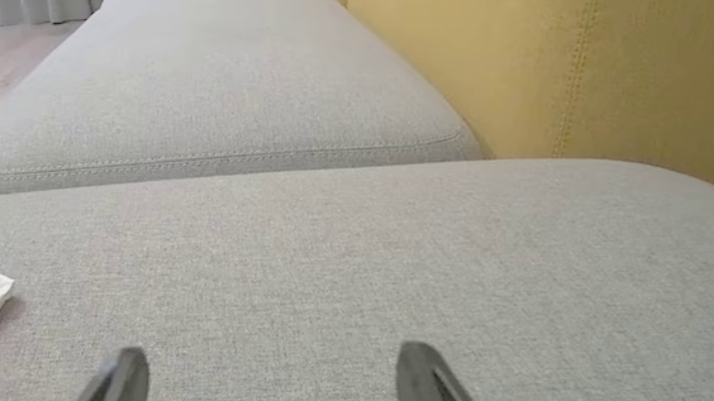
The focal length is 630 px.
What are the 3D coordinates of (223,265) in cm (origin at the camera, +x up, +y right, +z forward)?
(-3.2, -6.6, 30.5)

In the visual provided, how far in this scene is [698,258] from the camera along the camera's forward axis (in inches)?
13.62

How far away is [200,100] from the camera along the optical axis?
666 millimetres

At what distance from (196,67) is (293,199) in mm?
422

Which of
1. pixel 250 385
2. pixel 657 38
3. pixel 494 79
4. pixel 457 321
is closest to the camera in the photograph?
pixel 250 385

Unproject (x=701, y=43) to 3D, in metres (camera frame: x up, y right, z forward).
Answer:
(0.126, 0.284, 0.591)

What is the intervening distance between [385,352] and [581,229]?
0.555ft

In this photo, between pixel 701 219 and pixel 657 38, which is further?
pixel 657 38

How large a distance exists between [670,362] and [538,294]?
0.06 m

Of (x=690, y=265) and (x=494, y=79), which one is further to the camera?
(x=494, y=79)

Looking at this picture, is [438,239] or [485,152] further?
[485,152]

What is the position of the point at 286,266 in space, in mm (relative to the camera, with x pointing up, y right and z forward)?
(-32, -34, 308)

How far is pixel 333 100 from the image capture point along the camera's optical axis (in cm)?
67.9

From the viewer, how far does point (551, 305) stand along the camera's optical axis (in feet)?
0.95

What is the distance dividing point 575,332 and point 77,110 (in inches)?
21.71

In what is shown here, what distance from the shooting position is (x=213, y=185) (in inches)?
16.67

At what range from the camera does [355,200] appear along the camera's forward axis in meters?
0.39

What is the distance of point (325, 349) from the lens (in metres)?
0.25

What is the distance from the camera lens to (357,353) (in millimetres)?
248

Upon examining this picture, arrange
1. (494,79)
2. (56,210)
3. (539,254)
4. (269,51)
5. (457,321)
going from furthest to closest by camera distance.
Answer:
1. (269,51)
2. (494,79)
3. (56,210)
4. (539,254)
5. (457,321)

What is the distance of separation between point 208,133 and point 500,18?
319mm

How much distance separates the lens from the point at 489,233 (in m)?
0.35

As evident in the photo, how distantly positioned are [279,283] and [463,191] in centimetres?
16.9
